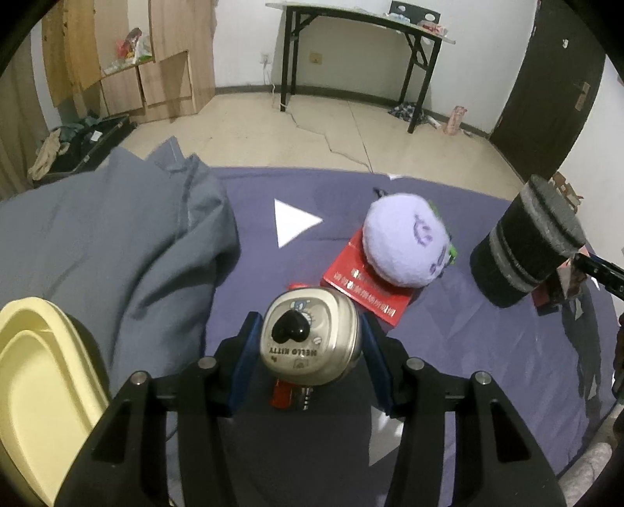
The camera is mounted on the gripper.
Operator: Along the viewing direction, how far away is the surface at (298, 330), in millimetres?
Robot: 95 millimeters
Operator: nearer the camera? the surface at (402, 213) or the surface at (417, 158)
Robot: the surface at (402, 213)
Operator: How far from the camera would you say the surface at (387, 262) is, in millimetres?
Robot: 136 millimeters
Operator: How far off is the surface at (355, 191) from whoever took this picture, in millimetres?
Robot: 223 millimeters
